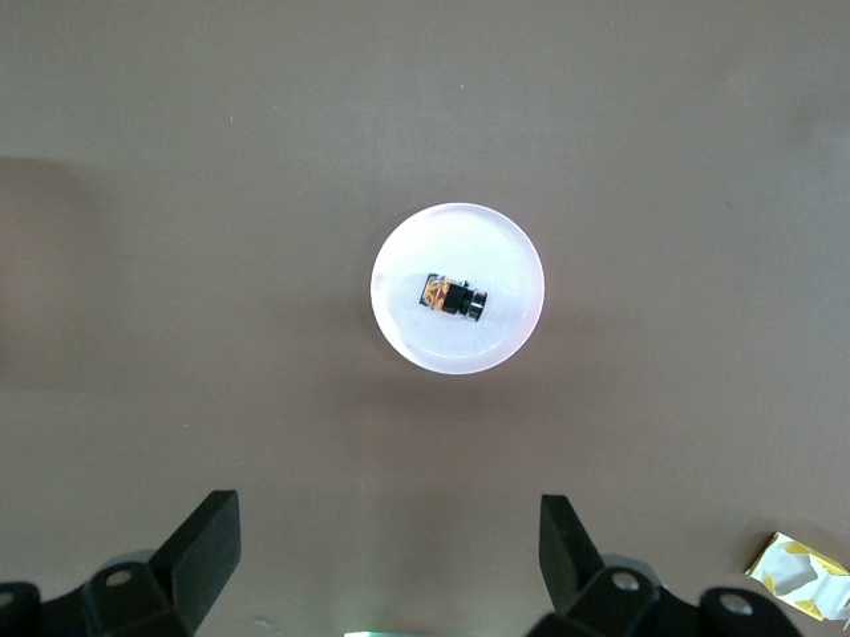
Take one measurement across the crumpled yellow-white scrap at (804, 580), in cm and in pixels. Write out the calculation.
Actual size ≈ 7.2 cm
Edges: (790, 606), (819, 553)
Size in pixels = √((819 − 790)² + (606 − 553)²) = 60 px
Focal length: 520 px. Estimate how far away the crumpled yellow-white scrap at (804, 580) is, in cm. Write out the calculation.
Depth = focal length × actual size ÷ size in pixels = 520 × 7.2 ÷ 60 = 62.4 cm
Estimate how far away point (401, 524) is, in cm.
62.3
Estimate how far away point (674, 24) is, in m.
0.510
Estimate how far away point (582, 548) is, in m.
0.118
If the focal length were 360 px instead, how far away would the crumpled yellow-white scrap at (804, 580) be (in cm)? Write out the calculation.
Depth = focal length × actual size ÷ size in pixels = 360 × 7.2 ÷ 60 = 43.2 cm
